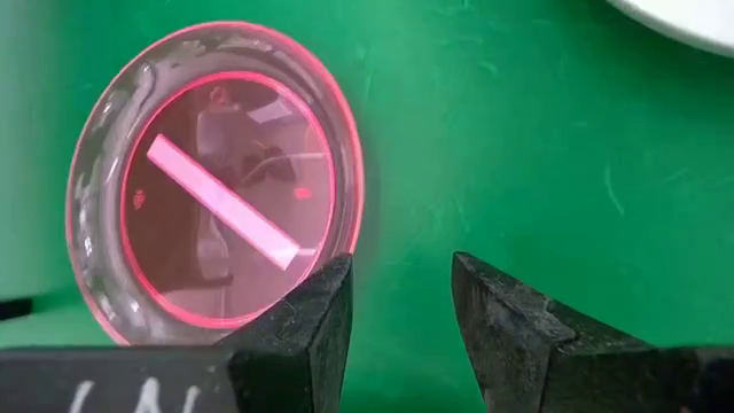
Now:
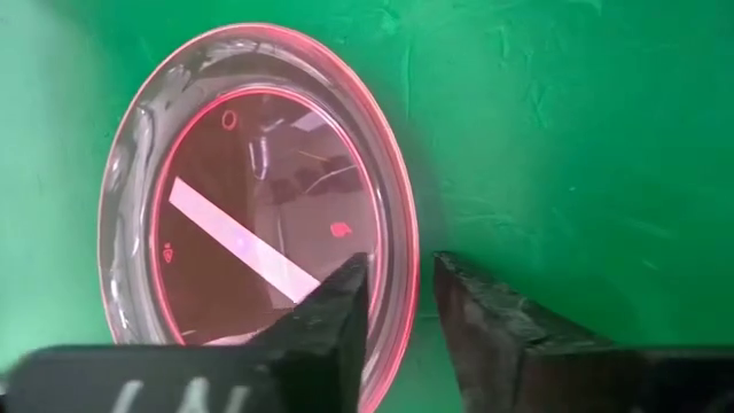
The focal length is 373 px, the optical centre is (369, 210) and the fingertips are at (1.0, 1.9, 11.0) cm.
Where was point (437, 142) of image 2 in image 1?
[383, 145]
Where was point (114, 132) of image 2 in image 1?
[108, 79]
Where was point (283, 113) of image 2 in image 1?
[267, 100]
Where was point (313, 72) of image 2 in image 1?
[302, 74]
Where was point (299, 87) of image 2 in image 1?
[287, 83]
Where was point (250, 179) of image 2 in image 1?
[228, 146]
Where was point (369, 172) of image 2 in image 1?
[334, 159]
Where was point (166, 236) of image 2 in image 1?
[137, 185]
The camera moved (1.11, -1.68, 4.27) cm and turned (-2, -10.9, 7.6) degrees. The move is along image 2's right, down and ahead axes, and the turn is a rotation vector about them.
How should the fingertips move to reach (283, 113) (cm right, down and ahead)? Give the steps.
In image 1: (267, 100)
Lens distortion: small
With the camera's turn undone = (267, 100) rotated by (2, 10.9, -7.6) degrees = (326, 100)
Shift in x = 326 − 283 = 43 px
Pixels from centre = 326 − 369 = -43 px
Depth = (focal length × move right − pixels from centre × move ahead) / shift = (373 × 1.11 − (-43) × 4.27) / 43 = (414.03 − (-183.61)) / 43 = 597.64 / 43 = 13.9 cm
Right of the camera = (x − centre x) × depth / focal length = (283 − 369) × 13.9 / 373 = -3.2 cm
Down from the camera = (y − centre y) × depth / focal length = (113 − 210) × 13.9 / 373 = -3.6 cm
Offset = (right, down, depth) − fingertips = (-3.2, -3.6, 13.9) − (1.0, 1.9, 11.0) = (-4.2, -5.5, 2.9) cm
Would the fingertips close on that exact spot? no
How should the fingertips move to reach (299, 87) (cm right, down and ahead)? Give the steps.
In image 1: (287, 83)
Lens distortion: small
With the camera's turn undone = (287, 83) rotated by (2, 10.9, -7.6) degrees = (342, 79)
Shift in x = 342 − 299 = 43 px
Pixels from centre = 342 − 369 = -27 px
Depth = (focal length × move right − pixels from centre × move ahead) / shift = (373 × 1.11 − (-27) × 4.27) / 43 = (414.03 − (-115.29)) / 43 = 529.32 / 43 = 12.3 cm
Right of the camera = (x − centre x) × depth / focal length = (299 − 369) × 12.3 / 373 = -2.3 cm
Down from the camera = (y − centre y) × depth / focal length = (87 − 210) × 12.3 / 373 = -4.1 cm
Offset = (right, down, depth) − fingertips = (-2.3, -4.1, 12.3) − (1.0, 1.9, 11.0) = (-3.3, -6.0, 1.3) cm
Would the fingertips close on that exact spot? no
